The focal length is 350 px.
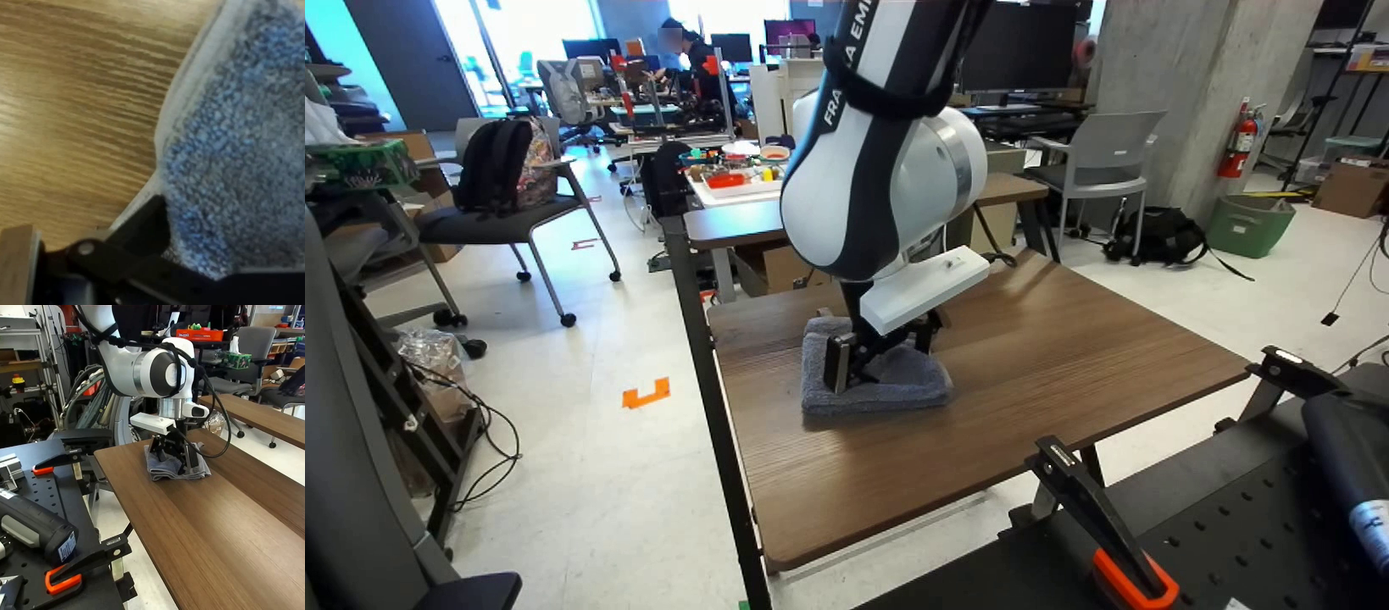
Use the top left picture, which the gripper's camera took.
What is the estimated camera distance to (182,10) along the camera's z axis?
140 mm

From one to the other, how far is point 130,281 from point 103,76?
9.4 centimetres

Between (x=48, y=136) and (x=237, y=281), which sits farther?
(x=48, y=136)

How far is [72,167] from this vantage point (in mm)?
169

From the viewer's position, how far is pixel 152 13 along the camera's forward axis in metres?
0.144

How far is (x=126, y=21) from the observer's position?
147 millimetres

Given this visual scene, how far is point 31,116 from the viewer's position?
0.558 ft

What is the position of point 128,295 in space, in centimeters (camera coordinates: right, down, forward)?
(-0.6, 3.8, 9.3)

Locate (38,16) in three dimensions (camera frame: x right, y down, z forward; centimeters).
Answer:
(-4.8, -5.9, 15.8)

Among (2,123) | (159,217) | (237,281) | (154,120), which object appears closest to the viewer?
(237,281)

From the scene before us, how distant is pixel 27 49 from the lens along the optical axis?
0.536ft

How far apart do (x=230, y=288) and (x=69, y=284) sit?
0.141 feet

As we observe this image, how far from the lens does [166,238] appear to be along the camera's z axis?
135 mm

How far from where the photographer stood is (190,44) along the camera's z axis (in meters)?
0.142

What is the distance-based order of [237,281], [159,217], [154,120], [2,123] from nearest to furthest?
[237,281]
[159,217]
[154,120]
[2,123]

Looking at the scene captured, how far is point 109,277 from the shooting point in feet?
0.309

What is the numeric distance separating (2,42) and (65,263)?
0.366ft

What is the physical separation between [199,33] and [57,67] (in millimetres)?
66

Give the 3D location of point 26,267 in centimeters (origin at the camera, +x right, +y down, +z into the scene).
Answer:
(-3.3, 3.1, 9.7)

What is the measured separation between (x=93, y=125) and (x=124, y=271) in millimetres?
82

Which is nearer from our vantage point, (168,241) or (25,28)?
(168,241)

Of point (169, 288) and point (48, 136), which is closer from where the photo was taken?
point (169, 288)

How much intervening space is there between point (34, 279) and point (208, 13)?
11.2 centimetres
